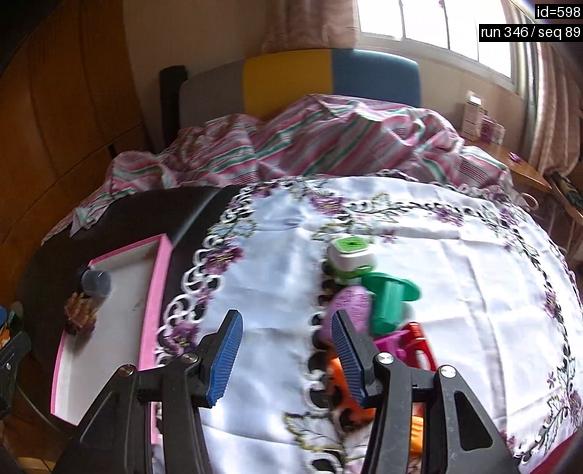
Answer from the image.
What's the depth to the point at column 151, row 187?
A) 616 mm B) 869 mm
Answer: A
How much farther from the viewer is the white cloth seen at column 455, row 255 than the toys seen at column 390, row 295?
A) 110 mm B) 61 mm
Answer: B
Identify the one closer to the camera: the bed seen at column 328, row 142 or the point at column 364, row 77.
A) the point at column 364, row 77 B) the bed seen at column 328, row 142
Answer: B
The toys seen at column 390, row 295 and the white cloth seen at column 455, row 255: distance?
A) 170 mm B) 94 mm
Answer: A
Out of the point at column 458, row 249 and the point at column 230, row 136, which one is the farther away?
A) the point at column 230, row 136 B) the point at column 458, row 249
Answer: A
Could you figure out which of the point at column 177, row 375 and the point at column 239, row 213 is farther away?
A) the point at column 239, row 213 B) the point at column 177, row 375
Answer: A
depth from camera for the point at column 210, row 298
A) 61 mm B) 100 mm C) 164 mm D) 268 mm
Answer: D
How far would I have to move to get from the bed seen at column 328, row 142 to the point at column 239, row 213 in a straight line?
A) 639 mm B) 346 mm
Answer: B
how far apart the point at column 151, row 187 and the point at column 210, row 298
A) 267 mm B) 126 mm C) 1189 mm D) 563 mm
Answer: D
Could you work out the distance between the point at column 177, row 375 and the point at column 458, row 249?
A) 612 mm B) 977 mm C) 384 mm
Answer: C
